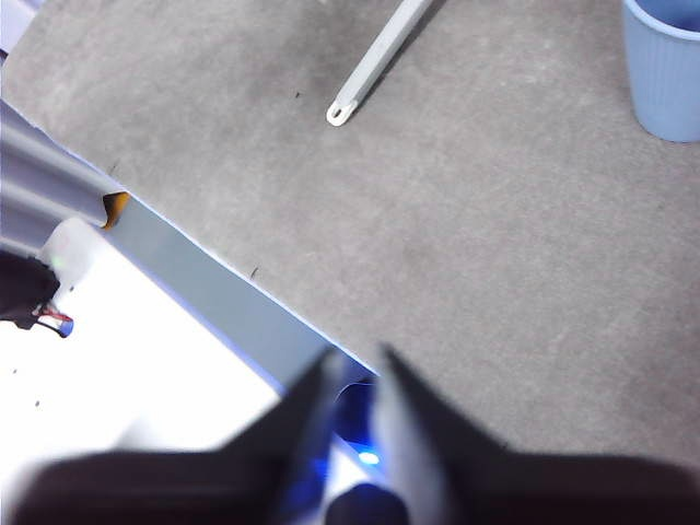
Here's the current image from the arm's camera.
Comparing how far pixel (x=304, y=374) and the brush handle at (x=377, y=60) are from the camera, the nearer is pixel (x=304, y=374).
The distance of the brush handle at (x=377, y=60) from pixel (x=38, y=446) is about 43.9 centimetres.
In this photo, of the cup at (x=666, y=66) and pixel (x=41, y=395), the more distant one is pixel (x=41, y=395).
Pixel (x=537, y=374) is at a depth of 28.1 centimetres.
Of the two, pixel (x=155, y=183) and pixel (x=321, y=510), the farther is pixel (x=155, y=183).
